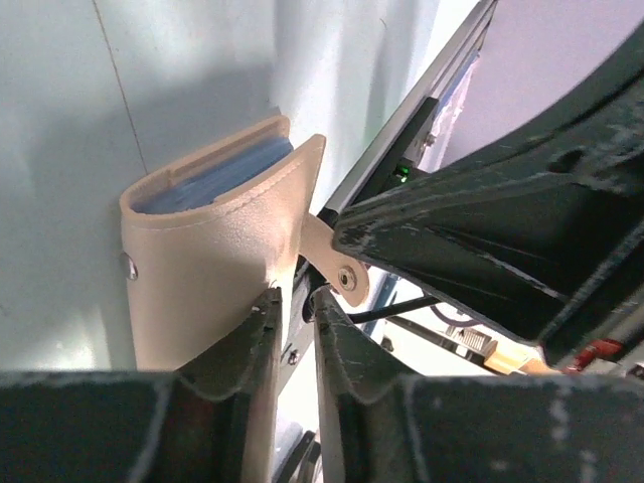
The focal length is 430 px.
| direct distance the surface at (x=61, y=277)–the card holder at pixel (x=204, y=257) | 1.2 inches |
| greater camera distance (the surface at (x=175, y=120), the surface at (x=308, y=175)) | the surface at (x=308, y=175) |
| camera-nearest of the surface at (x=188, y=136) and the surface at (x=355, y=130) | the surface at (x=188, y=136) |
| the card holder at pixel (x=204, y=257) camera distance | 4.1 inches |
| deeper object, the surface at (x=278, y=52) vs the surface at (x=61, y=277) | the surface at (x=278, y=52) |
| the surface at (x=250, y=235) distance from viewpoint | 4.5 inches |
